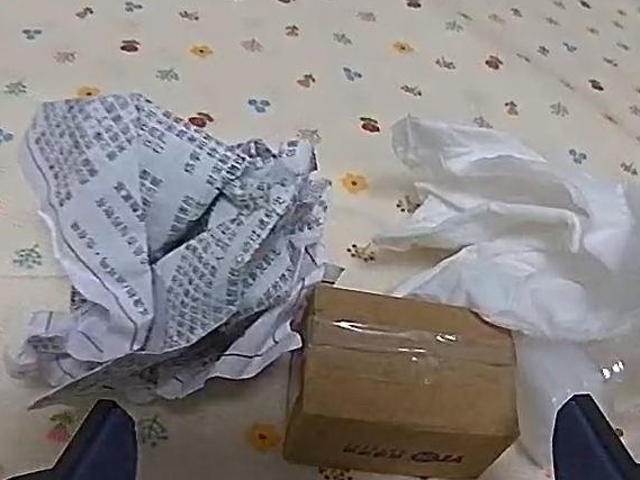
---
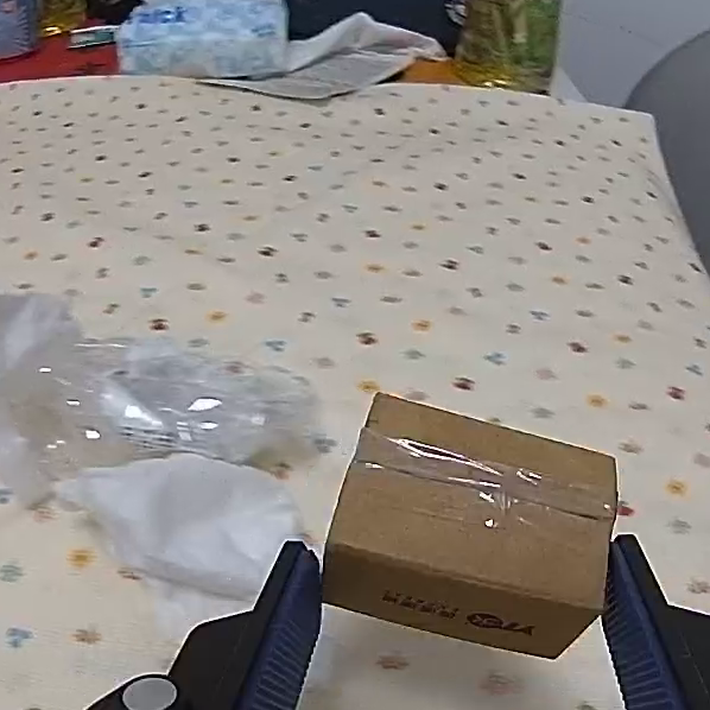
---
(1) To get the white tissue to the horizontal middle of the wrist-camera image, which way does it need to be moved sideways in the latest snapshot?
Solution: right
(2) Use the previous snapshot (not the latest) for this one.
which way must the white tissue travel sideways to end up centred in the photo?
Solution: left
